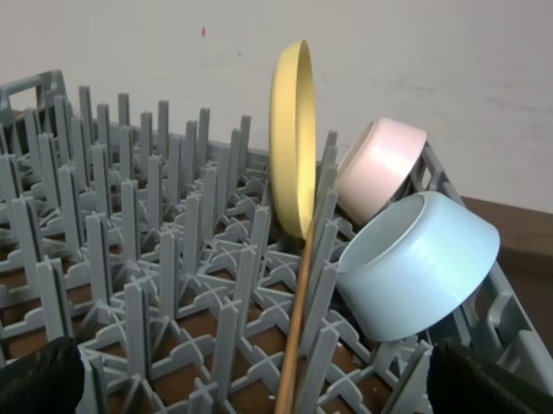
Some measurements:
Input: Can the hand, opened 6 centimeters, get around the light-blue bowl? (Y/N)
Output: N.
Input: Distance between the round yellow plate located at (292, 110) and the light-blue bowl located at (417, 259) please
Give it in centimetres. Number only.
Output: 13.7
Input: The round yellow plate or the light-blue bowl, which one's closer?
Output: light-blue bowl
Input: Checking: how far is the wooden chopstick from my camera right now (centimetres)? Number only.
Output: 22.9
